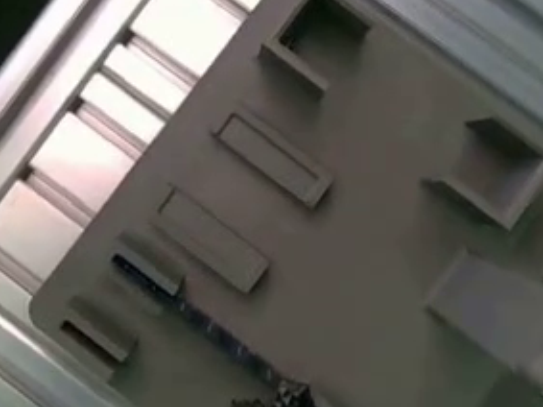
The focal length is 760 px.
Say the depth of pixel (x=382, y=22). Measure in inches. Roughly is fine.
I'd estimate 14 inches.
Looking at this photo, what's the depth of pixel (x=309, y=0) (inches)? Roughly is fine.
Close to 13 inches.
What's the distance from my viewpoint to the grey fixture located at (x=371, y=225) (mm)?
Estimated at 352 millimetres.
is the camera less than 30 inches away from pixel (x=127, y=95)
Yep.
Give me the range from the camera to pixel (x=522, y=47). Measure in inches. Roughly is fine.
It's roughly 14 inches from the lens.
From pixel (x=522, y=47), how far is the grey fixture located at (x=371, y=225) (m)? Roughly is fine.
Close to 0.11 metres.
